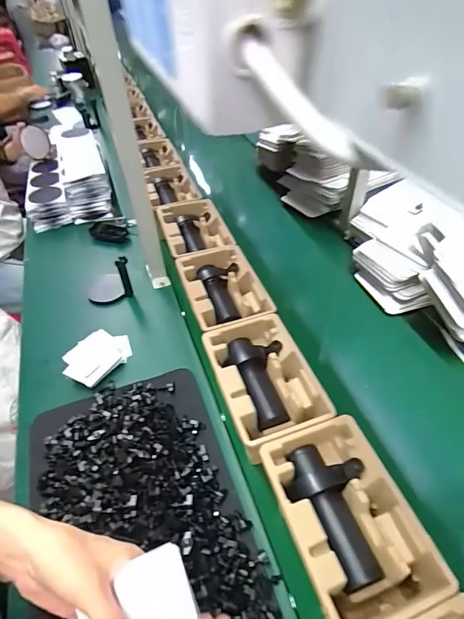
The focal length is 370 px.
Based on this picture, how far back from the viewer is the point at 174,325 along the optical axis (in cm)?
86.0

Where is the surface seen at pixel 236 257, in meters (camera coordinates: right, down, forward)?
(0.011, -0.113, 0.812)

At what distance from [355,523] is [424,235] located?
0.63 m

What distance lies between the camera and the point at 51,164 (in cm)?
120.3

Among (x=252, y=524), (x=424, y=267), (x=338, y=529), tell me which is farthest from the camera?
(x=424, y=267)

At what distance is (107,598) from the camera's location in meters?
0.24

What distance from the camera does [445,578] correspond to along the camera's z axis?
15.83 inches

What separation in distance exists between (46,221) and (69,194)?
0.351 feet

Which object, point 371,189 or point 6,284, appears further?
point 6,284

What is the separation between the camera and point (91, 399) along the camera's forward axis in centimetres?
67.5

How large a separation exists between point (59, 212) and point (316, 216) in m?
0.78

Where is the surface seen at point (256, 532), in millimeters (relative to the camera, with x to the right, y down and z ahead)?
(35, 322, 517)

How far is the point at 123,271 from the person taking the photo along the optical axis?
83.1cm

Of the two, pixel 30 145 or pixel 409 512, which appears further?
pixel 30 145

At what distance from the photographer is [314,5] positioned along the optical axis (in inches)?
3.93

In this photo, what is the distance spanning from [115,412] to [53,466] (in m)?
0.12

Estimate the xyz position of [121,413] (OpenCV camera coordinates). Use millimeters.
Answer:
(-190, 180, 622)

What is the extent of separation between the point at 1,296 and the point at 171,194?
2.272 ft

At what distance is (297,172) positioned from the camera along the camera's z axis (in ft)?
3.67

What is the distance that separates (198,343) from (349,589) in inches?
20.50

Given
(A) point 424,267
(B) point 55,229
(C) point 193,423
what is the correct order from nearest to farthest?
(C) point 193,423
(A) point 424,267
(B) point 55,229

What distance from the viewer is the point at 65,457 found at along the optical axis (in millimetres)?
580

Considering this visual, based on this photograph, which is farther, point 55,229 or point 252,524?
point 55,229
